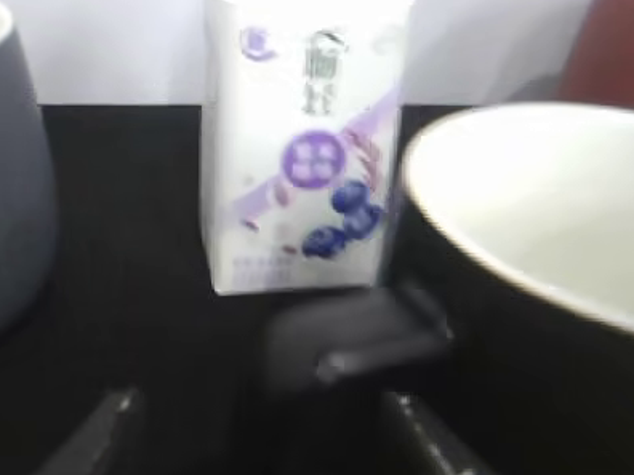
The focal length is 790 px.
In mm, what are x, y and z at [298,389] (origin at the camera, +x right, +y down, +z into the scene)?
(-3, 25, 129)

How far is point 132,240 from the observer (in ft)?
0.870

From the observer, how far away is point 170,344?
0.220 meters

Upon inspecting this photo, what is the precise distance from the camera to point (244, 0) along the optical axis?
205 millimetres

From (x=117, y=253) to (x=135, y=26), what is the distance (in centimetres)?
13.5

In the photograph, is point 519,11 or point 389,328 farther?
point 519,11

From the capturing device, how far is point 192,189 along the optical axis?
0.983ft

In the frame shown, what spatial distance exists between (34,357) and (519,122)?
0.138 metres

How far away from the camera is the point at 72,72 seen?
0.352m

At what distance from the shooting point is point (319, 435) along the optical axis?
0.444 ft

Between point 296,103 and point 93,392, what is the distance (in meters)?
0.096

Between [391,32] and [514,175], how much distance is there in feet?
0.216

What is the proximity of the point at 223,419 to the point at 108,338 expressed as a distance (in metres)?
0.046

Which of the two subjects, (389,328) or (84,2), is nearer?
(389,328)

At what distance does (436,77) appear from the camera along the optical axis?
390 millimetres

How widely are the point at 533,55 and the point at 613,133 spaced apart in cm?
23.9

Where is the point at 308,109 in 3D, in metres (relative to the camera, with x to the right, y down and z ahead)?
(-0.003, -0.036, 0.220)

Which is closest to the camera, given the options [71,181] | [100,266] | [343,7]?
[343,7]

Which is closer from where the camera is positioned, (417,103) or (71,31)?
(71,31)

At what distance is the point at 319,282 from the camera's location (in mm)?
250

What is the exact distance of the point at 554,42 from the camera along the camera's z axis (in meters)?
0.393

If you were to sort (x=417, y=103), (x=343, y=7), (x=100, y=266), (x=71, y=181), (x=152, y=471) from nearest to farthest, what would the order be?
(x=152, y=471), (x=343, y=7), (x=100, y=266), (x=71, y=181), (x=417, y=103)

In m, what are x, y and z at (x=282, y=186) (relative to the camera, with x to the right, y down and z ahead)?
(-0.010, -0.015, 0.230)
